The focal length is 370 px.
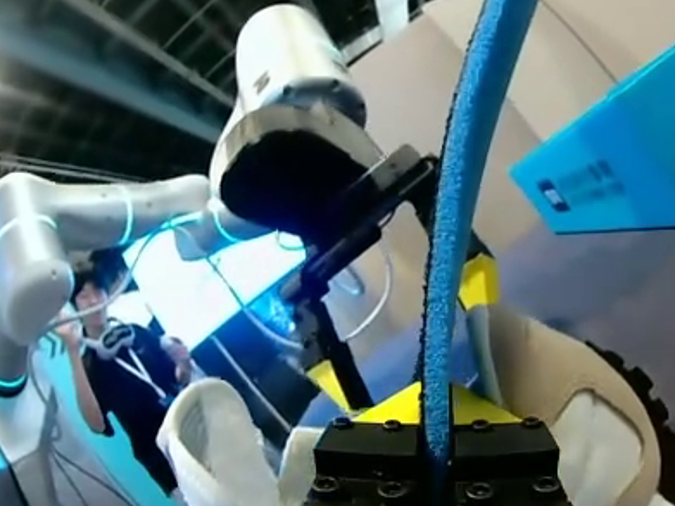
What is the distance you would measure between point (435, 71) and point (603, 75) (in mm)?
1028

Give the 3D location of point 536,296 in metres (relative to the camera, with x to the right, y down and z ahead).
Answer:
(0.238, 0.054, 0.392)

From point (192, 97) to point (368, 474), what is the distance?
583.7cm

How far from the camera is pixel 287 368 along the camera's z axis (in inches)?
84.67

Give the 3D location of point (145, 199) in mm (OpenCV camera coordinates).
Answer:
(-347, -90, 579)

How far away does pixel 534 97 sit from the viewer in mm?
1513

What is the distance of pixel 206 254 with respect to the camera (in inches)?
26.44

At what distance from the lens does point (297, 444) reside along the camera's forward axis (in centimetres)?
14.7

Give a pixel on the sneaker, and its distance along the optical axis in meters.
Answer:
[596,458], 0.071 meters

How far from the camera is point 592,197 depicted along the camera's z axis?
13.84 inches

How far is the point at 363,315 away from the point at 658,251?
1.83m

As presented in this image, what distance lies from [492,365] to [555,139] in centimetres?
36.4

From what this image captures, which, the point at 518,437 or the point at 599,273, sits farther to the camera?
the point at 599,273

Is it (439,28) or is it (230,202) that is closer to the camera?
(230,202)

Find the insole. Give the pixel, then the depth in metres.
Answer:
[479, 121], 0.068 metres

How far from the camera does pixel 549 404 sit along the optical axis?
0.09 m

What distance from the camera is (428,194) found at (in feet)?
0.62

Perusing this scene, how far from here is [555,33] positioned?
1546 millimetres

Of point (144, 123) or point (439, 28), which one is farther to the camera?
point (144, 123)
